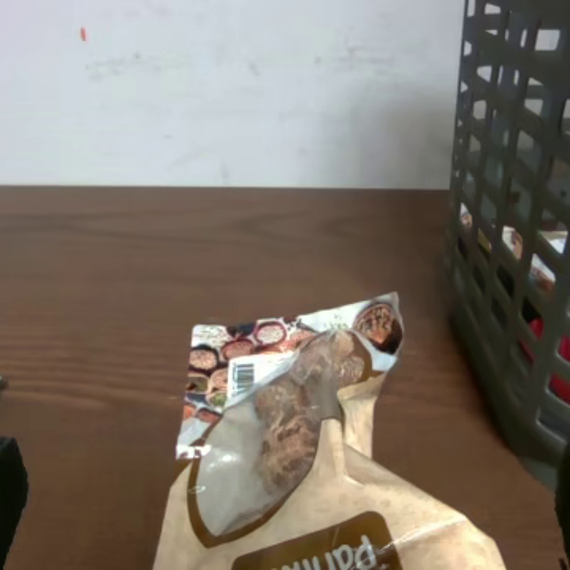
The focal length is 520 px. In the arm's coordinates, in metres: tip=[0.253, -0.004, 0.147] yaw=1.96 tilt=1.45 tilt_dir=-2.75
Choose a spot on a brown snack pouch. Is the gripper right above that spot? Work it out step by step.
Brown snack pouch: pixel (295, 426)
Going straight down, the gripper lands: below the image
Gap right in the image ≈ 0.015 m
Gap up in the image ≈ 0.116 m
Image right, in the arm's axes = (cos(yaw), sin(yaw)) = (cos(1.96), sin(1.96)) = (-0.379, 0.925)
Image up, in the arm's axes = (-sin(yaw), cos(yaw)) = (-0.925, -0.379)
Move = gap right · image right + gap up · image up = 0.015 · (-0.379, 0.925) + 0.116 · (-0.925, -0.379) = (-0.113, -0.030) m
Goal = tip + move = (0.253, -0.004) + (-0.113, -0.030) = (0.140, -0.034) m
Distance to move = √((-0.113)² + (-0.030)²) = 0.117 m
Lined up (within 0.02 m)? 0.117 ≥ 0.02, so no
